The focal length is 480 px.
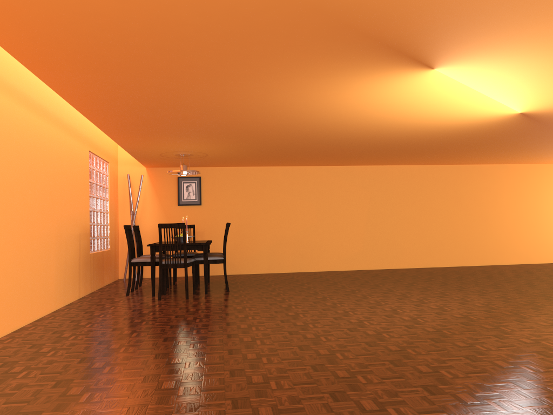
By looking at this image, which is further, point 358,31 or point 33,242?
point 33,242

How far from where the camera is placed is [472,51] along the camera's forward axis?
2.77 meters

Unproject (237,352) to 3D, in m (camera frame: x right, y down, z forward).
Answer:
(-0.23, 0.85, 2.82)

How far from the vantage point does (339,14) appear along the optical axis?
7.36ft

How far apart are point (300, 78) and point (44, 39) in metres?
1.53

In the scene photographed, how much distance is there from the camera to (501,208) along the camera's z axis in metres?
8.17

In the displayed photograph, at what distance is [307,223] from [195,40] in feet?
17.9

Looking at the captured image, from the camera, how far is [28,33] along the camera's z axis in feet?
7.77

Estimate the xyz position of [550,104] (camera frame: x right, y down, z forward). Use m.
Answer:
(2.33, -0.87, 4.07)

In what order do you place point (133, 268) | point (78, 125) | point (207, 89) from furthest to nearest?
point (133, 268), point (78, 125), point (207, 89)

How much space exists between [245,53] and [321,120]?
186 centimetres

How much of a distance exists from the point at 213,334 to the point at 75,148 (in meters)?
3.03

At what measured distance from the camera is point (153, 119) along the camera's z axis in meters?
4.25

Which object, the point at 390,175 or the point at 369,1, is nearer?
the point at 369,1

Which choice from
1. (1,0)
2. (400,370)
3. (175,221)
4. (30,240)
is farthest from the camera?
(175,221)

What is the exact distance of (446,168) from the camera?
318 inches

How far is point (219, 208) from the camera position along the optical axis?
760cm

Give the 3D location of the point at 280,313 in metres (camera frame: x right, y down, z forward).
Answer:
(0.03, 0.90, 4.07)

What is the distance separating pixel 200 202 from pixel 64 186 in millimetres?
2871

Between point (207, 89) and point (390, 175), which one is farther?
point (390, 175)

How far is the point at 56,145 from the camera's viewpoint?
15.2ft

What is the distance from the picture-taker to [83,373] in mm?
2468

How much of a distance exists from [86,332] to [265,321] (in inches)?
52.1
